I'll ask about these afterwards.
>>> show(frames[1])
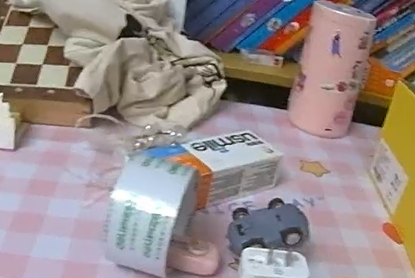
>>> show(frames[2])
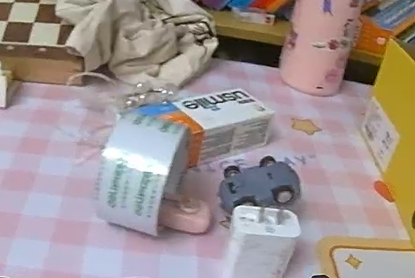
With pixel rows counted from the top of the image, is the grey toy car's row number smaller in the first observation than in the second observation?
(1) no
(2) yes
1
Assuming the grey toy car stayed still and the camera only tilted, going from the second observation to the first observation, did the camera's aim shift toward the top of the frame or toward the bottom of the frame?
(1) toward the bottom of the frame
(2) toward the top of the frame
2
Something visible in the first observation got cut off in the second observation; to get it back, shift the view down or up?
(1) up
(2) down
1
